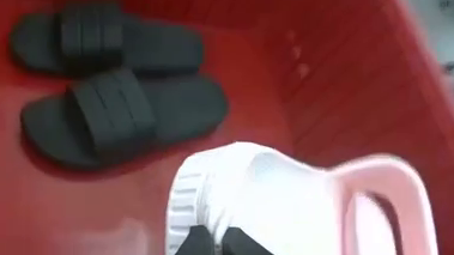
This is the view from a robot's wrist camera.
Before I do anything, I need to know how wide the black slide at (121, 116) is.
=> 9.5 cm
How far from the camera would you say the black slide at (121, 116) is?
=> 40.3 cm
